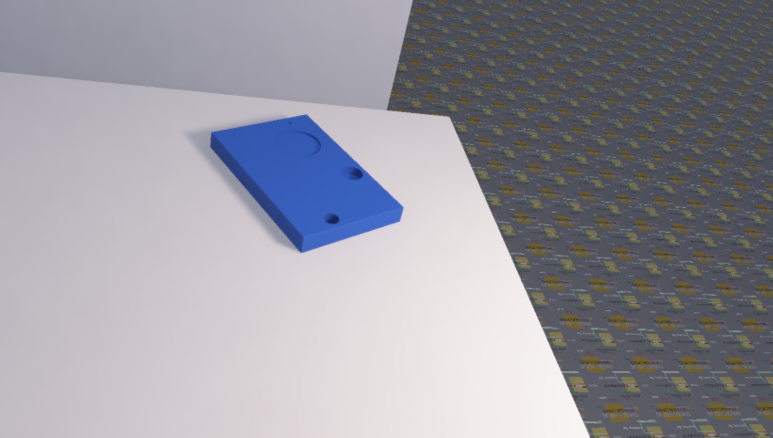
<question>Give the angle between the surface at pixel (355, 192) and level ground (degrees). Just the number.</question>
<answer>0</answer>
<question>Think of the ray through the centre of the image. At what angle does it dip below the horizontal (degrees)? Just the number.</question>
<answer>37</answer>
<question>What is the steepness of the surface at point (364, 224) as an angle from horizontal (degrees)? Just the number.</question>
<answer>89</answer>
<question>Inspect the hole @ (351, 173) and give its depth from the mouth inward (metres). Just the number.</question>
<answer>0.01</answer>
